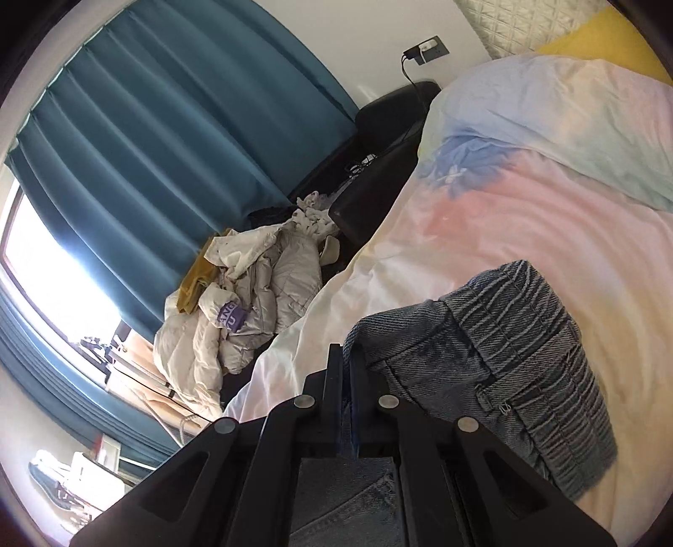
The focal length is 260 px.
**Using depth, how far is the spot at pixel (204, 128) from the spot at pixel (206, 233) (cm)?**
My estimate is 53.0 cm.

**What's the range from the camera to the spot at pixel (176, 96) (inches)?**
About 31.6 in.

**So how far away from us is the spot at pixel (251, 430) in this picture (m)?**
About 0.068 m.

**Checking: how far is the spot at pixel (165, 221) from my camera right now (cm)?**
Estimated at 101.2 cm.

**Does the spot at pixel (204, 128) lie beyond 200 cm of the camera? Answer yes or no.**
No

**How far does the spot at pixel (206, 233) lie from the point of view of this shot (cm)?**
That's 113.8 cm.

